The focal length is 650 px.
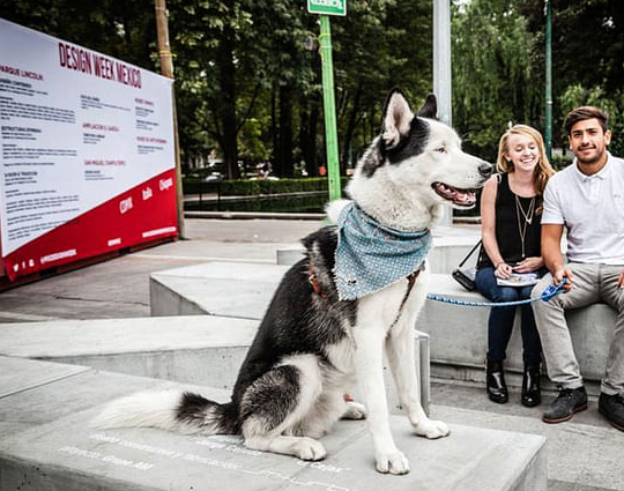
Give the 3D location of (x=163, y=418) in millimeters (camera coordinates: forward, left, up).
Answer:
(2993, 683, -797)

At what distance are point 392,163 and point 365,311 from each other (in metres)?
0.60

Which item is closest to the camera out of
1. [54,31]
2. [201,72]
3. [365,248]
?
[365,248]

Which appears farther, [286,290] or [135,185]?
[135,185]

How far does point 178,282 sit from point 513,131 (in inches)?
144

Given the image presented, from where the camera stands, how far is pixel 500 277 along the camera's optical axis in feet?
16.2

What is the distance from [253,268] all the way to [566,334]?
405 cm

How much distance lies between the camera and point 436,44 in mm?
11725

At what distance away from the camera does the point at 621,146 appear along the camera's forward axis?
4242cm

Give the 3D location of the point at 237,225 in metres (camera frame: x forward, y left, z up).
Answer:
(19.15, 2.19, 0.58)

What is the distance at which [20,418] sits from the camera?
3201 mm

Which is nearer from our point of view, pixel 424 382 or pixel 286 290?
pixel 286 290

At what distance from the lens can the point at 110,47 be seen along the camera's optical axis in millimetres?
23899

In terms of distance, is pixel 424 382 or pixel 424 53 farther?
pixel 424 53

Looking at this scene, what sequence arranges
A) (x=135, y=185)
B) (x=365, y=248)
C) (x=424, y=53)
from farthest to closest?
(x=424, y=53) → (x=135, y=185) → (x=365, y=248)

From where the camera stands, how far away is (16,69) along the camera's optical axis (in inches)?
379

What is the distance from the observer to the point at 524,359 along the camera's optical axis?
16.1ft

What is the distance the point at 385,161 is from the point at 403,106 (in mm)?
237

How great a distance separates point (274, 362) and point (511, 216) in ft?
9.84

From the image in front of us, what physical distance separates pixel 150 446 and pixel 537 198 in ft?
11.6

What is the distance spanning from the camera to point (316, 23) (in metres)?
23.2

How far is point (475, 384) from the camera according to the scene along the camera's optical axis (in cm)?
531

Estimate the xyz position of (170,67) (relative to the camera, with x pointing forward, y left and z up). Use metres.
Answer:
(15.40, 3.34, 4.20)
